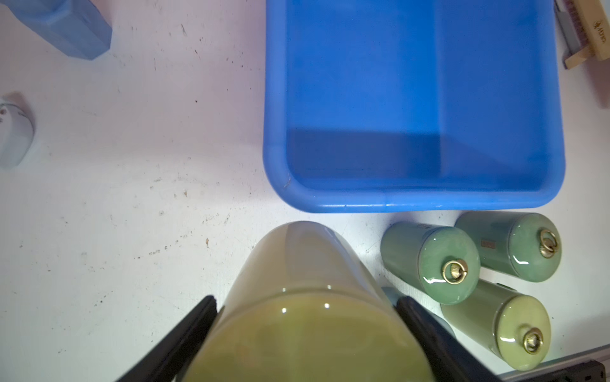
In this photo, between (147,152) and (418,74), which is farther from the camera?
(418,74)

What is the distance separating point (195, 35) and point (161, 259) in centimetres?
27.1

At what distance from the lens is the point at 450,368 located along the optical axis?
6.1 cm

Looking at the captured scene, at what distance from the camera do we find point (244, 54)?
0.290m

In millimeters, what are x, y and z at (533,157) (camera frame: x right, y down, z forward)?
(251, -32, 235)

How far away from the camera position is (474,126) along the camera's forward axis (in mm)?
295

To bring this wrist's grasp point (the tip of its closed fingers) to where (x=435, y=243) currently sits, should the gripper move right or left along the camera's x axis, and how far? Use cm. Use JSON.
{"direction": "right", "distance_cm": 14.4}

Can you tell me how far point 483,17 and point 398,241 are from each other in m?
0.302

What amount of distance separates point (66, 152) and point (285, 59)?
0.275 metres

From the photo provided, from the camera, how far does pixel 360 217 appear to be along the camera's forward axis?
308 mm

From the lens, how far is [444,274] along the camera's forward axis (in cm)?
22.7

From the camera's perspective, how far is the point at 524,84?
0.792 feet

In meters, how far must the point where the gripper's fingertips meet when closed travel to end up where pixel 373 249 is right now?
0.235

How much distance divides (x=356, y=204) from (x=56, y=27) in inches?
13.03

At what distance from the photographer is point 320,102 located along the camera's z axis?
30.4 cm

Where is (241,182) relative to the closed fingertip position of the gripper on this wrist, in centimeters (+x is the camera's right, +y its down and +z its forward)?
(-8.5, -5.7, 18.5)

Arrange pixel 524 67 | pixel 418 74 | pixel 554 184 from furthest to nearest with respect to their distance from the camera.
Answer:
pixel 418 74 → pixel 524 67 → pixel 554 184

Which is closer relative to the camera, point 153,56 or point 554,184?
point 554,184

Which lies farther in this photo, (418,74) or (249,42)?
(418,74)

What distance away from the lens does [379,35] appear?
32.7 centimetres

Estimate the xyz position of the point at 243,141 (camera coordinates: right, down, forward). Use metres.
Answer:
(-0.083, -0.058, 0.283)

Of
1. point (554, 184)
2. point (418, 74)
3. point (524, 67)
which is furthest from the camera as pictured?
point (418, 74)

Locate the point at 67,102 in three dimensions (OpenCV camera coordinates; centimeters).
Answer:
(-27.9, -9.3, 24.8)

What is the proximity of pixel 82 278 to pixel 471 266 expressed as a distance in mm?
437

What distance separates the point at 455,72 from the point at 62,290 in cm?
57.4

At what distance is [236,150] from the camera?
0.922 ft

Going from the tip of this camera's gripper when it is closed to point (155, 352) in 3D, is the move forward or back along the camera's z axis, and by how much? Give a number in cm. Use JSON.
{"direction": "back", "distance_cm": 3.1}
